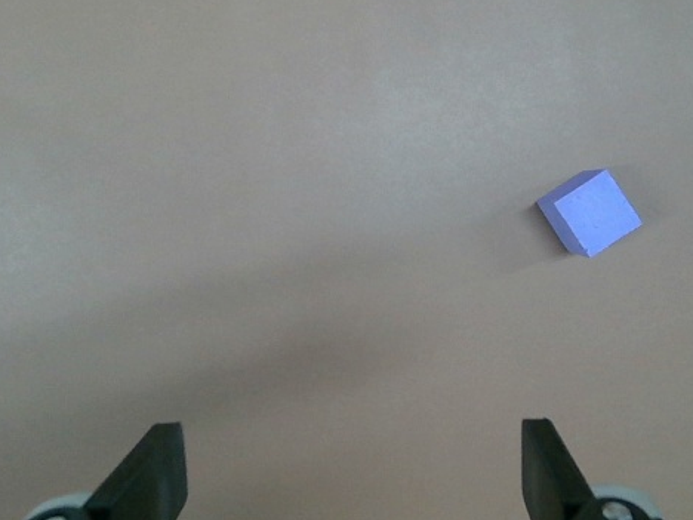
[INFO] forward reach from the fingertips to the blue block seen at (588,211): 36.2 centimeters
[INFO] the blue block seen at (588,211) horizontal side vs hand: Right
